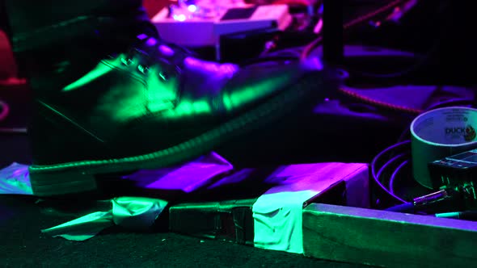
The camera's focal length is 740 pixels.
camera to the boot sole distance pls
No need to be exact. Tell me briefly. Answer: 28 inches.
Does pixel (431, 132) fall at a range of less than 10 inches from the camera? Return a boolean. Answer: false
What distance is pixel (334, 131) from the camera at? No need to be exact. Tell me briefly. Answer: Maybe 35 inches.
